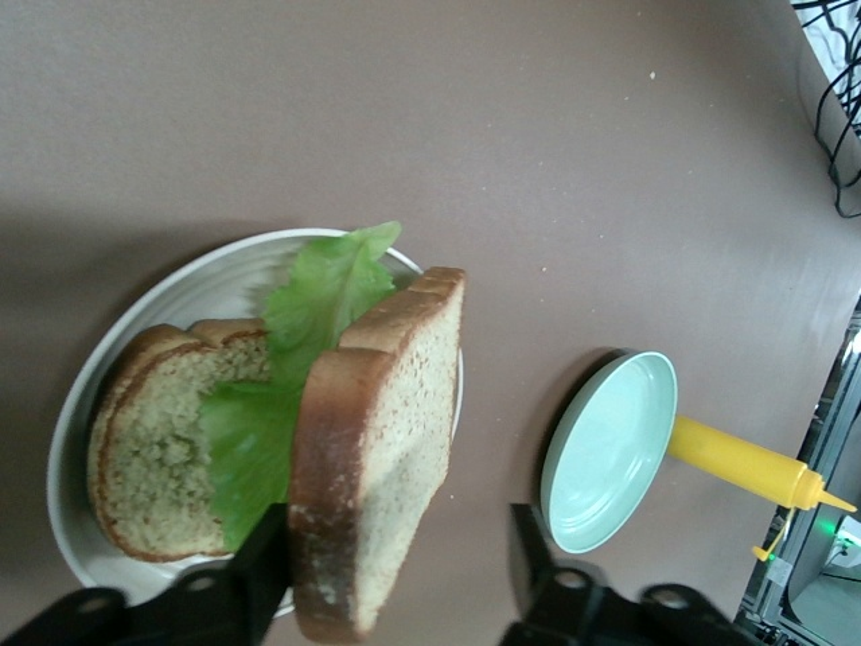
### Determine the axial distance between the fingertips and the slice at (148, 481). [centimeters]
That'd be 4.3 centimeters.

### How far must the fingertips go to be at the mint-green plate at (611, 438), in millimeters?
Something like 400 millimeters.

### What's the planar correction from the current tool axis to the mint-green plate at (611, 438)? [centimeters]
You'd move 18.5 centimeters right and 7.7 centimeters down.

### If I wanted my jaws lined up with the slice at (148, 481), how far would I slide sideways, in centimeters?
Roughly 10.5 centimeters left.

